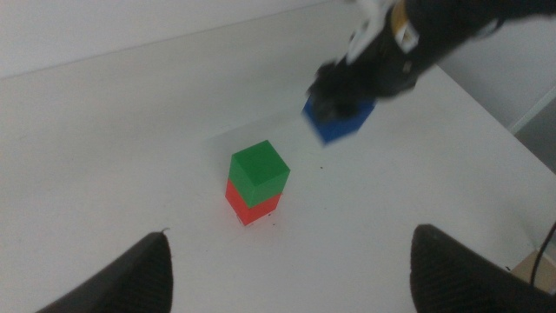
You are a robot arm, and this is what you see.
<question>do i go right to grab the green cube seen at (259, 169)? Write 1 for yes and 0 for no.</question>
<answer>0</answer>
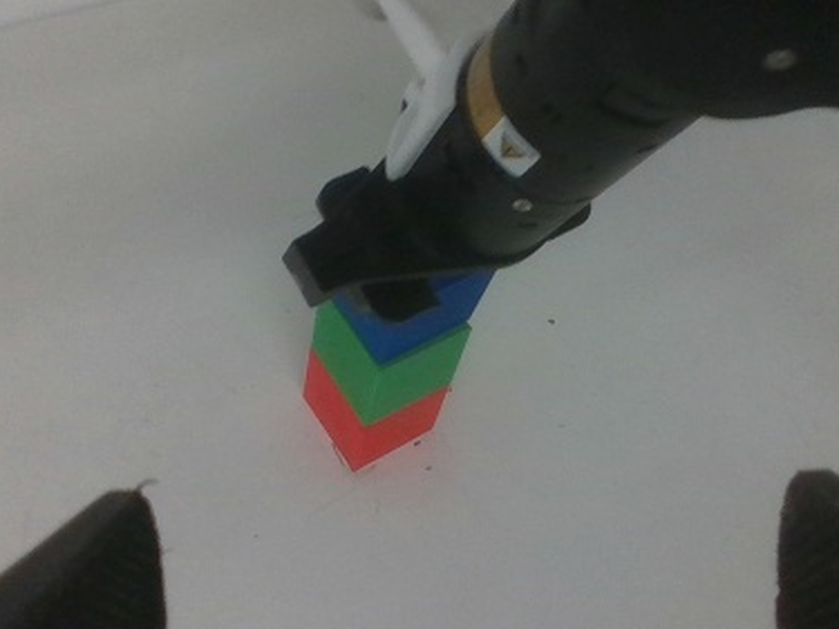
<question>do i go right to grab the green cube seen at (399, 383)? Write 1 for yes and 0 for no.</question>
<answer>0</answer>
